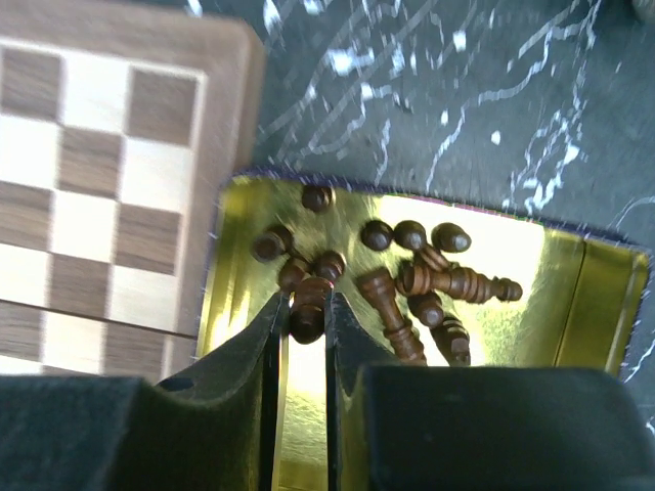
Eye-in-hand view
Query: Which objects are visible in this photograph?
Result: The photograph shows a checkered board, dark brown chess pieces, a gold-coloured container, a dark marbled surface and a gripper.
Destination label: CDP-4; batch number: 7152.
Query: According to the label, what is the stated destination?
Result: The stated destination is CDP-4.
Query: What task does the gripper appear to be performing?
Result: Handling chess pieces
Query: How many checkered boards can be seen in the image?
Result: One board
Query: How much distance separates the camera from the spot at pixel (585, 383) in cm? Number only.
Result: 3.4
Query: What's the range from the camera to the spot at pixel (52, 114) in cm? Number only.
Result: 20.0
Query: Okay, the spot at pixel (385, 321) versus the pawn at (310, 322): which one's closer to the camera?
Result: pawn at (310, 322)
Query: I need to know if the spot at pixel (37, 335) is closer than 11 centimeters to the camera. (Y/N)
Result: N.
